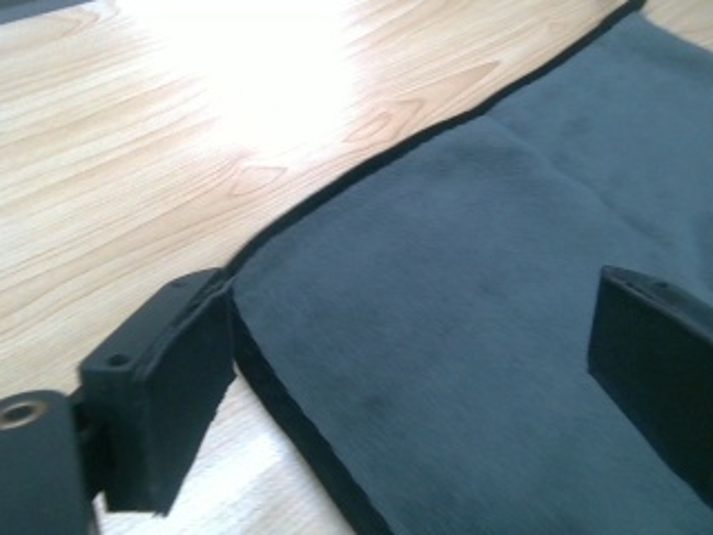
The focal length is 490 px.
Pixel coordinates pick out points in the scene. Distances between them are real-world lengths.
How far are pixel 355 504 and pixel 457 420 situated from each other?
49mm

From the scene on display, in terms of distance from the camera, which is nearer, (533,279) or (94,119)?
(533,279)

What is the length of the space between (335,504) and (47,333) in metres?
0.125

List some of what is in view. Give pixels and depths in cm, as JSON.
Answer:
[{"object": "bare tabletop", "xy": [54, 190], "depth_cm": 22.1}]

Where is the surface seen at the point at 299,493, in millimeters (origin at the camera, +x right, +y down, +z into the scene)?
(-19, 77, 163)

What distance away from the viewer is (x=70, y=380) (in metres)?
0.175

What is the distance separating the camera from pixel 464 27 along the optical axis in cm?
33.5

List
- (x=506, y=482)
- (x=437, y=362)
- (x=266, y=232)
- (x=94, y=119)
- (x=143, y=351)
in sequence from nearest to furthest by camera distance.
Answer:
1. (x=143, y=351)
2. (x=506, y=482)
3. (x=437, y=362)
4. (x=266, y=232)
5. (x=94, y=119)

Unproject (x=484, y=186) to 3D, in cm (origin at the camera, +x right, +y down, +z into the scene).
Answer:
(6.7, -4.2, 25.1)

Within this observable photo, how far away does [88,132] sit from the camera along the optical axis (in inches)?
9.56

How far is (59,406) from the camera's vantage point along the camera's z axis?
6.2 centimetres

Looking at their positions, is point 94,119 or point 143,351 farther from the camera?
point 94,119

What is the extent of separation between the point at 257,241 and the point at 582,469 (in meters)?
0.159

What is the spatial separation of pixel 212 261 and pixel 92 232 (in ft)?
0.179

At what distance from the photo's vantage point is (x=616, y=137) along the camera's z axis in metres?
0.284

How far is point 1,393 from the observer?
6.70 inches

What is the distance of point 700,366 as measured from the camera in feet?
0.230

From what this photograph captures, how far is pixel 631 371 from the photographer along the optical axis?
8.7 cm
